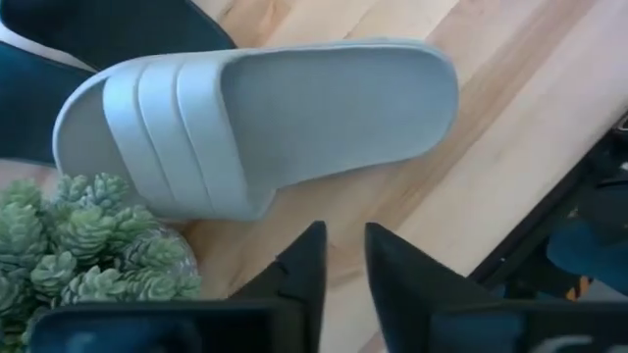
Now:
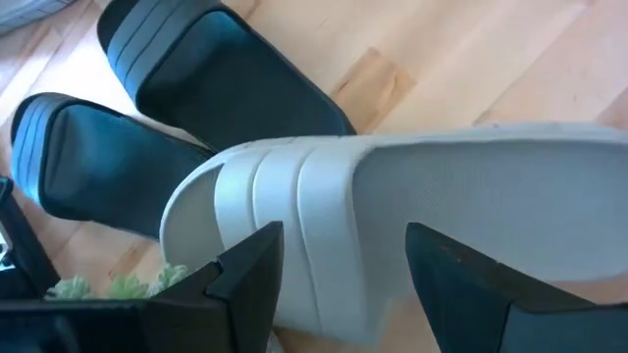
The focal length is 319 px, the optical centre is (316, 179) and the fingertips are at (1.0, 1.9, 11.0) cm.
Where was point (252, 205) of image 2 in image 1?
[141, 107]
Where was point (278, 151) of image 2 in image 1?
[157, 61]
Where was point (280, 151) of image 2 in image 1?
[159, 61]
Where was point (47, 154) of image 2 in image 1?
out of view
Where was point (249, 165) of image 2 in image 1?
[133, 75]
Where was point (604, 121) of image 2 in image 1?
[430, 40]
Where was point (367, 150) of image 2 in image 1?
[236, 54]
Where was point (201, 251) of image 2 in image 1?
[98, 161]
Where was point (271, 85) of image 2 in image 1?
[154, 7]
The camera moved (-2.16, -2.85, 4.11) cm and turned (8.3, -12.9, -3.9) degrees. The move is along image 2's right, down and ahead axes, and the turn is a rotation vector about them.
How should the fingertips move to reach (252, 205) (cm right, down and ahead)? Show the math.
In image 1: (141, 107)
Lens distortion: small
Without the rotation = (141, 107) rotated by (-8.3, 12.9, 3.9) degrees = (231, 150)
Parallax in y = 150 - 205 = -55 px
Pixels from centre = 150 - 179 = -29 px
Depth = (focal length * move down - pixels from centre * move ahead) / parallax = (319 * (-2.85) - (-29) * 4.11) / (-55) = (-909.15 - (-119.19)) / (-55) = -789.96 / (-55) = 14.4 cm
Right of the camera = (x - centre x) * depth / focal length = (252 - 316) * 14.4 / 319 = -2.9 cm
Down from the camera = (y - centre y) * depth / focal length = (205 - 179) * 14.4 / 319 = 1.2 cm
From the fingertips = (right, down, depth) - fingertips = (-2.9, 1.2, 14.4) - (1.0, 1.9, 11.0) = (-3.9, -0.7, 3.4) cm
If I closed now, would that point be between the fingertips? no
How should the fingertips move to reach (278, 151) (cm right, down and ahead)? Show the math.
In image 1: (157, 61)
Lens distortion: small
Without the rotation = (157, 61) rotated by (-8.3, 12.9, 3.9) degrees = (249, 111)
Parallax in y = 111 - 151 = -40 px
Pixels from centre = 111 - 179 = -68 px
Depth = (focal length * move down - pixels from centre * move ahead) / parallax = (319 * (-2.85) - (-68) * 4.11) / (-40) = (-909.15 - (-279.48)) / (-40) = -629.67 / (-40) = 15.7 cm
Right of the camera = (x - centre x) * depth / focal length = (278 - 316) * 15.7 / 319 = -1.9 cm
Down from the camera = (y - centre y) * depth / focal length = (151 - 179) * 15.7 / 319 = -1.4 cm
From the fingertips = (right, down, depth) - fingertips = (-1.9, -1.4, 15.7) - (1.0, 1.9, 11.0) = (-2.9, -3.3, 4.7) cm
If I closed now, would that point be between the fingertips? no
